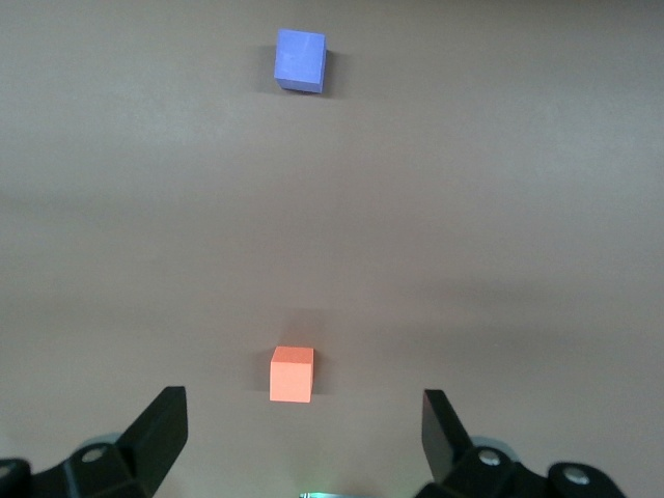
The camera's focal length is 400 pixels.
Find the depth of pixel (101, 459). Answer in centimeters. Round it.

Approx. 10 centimeters

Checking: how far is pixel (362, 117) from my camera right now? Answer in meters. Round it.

Approx. 0.58 meters

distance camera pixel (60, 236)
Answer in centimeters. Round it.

Approx. 61 centimeters

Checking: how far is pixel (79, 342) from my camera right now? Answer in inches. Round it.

Approx. 25 inches

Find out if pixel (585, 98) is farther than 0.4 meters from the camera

Yes

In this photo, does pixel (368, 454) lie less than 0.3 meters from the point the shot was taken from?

No

